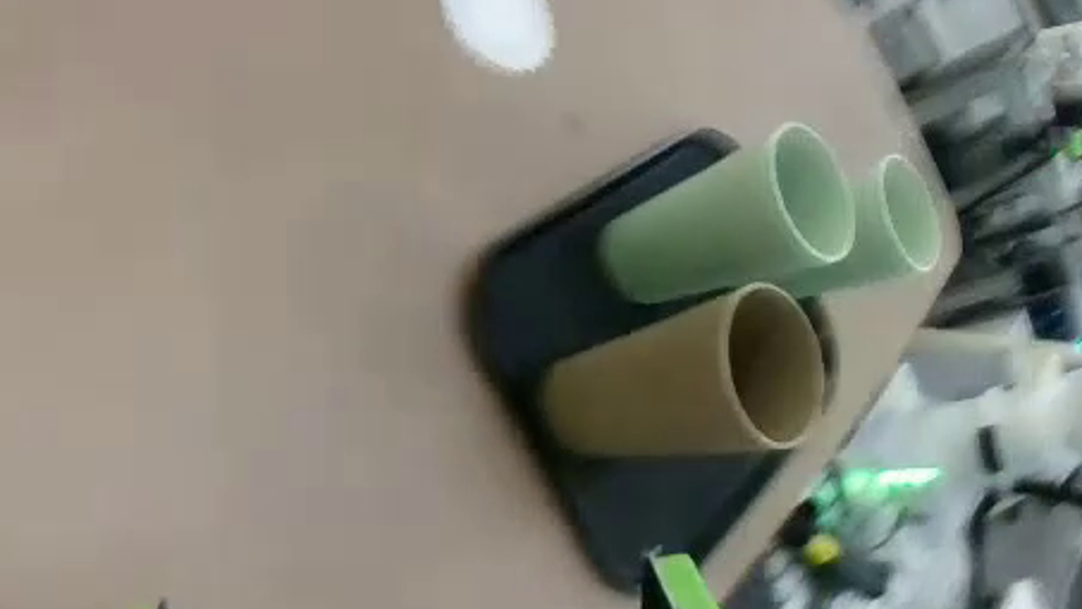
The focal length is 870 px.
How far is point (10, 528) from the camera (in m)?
0.357
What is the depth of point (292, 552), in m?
0.428
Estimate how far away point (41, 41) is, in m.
0.407
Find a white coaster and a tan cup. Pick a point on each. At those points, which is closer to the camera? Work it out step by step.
White coaster: pixel (495, 8), depth ~ 57.8 cm
Tan cup: pixel (717, 378), depth ~ 40.5 cm
Compare the depths: 40.5 < 57.8
Answer: tan cup
